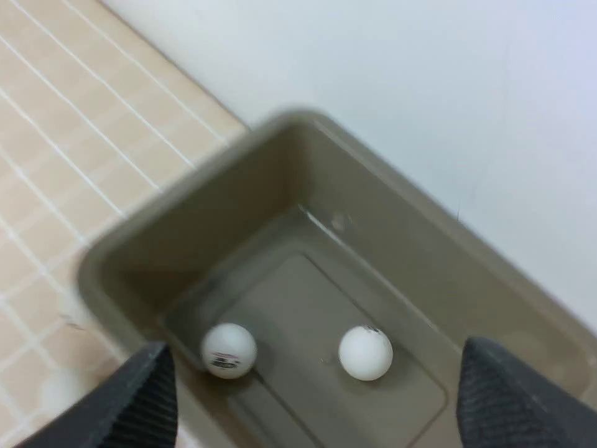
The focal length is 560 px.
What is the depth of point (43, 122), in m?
0.540
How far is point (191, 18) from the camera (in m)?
0.509
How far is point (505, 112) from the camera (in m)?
0.312
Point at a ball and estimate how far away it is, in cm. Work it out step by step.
Position in the image: (228, 343)
Edge pixels: (201, 350), (256, 350)
Size in pixels = 256 - 201 = 55 px
Physical size ≈ 4.0 cm
Depth = focal length · physical size / size in pixels = 560 · 4.0 / 55 = 40.7 cm
